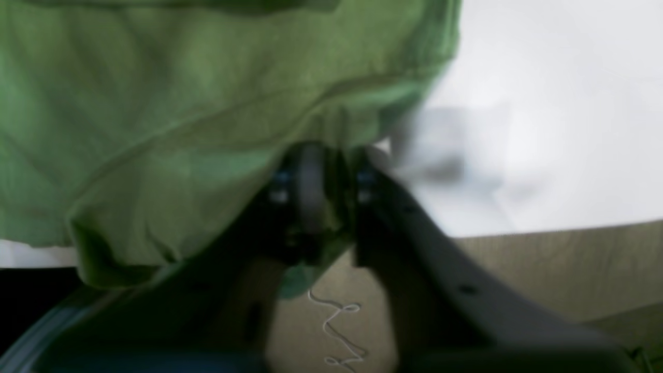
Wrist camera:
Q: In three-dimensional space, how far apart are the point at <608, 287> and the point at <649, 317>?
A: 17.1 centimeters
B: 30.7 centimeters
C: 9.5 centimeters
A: A
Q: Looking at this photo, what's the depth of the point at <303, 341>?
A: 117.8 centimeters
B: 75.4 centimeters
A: A
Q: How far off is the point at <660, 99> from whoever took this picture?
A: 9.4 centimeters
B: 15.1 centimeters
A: A
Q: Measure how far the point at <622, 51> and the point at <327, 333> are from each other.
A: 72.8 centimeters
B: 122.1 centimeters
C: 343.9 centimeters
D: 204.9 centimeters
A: B
